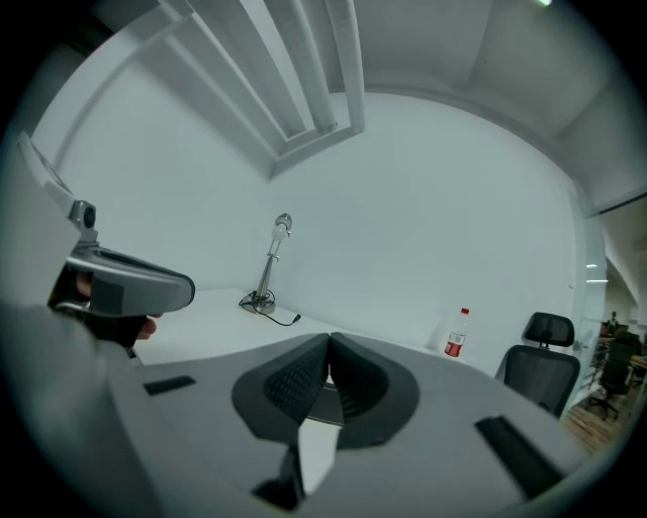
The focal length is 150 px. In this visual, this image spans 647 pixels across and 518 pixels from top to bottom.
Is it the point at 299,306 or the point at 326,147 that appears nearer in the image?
the point at 299,306

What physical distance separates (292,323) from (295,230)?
46.7cm

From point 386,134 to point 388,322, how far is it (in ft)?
3.45

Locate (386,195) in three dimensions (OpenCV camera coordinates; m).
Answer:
(0.300, -0.307, 0.700)

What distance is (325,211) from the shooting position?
76.9cm

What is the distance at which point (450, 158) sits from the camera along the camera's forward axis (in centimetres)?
63.1

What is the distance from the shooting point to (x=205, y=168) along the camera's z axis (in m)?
0.51

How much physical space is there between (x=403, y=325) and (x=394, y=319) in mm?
52

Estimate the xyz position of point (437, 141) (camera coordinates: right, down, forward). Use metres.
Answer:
(0.663, -0.697, 0.659)

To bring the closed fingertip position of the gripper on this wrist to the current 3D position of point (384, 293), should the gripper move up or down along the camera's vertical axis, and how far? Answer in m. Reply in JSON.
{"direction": "down", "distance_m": 0.110}

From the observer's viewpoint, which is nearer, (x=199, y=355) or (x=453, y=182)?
(x=199, y=355)

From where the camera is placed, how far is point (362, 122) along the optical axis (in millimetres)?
730

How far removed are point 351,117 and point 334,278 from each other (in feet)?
3.07

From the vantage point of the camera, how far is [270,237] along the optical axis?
83.1 cm

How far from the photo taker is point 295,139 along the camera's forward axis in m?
0.90

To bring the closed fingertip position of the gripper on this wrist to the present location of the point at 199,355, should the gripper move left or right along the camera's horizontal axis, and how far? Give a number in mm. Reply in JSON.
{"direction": "left", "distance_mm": 276}

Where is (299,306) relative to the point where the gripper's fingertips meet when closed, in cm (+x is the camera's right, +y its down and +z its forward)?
(-12.7, 19.0, 63.2)

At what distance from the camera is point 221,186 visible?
609mm

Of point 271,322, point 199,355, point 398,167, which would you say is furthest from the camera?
point 398,167

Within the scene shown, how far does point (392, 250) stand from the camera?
26.11 inches

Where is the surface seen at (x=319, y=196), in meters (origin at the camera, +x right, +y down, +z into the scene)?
(-0.035, -0.327, 0.788)

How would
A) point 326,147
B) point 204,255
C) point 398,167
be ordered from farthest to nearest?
point 326,147
point 398,167
point 204,255

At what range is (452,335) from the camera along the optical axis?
1.504 feet

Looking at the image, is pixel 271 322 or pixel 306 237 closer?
pixel 271 322

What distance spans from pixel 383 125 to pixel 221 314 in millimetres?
1302

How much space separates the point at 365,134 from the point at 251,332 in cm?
116.1

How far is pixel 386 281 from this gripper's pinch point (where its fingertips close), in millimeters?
616
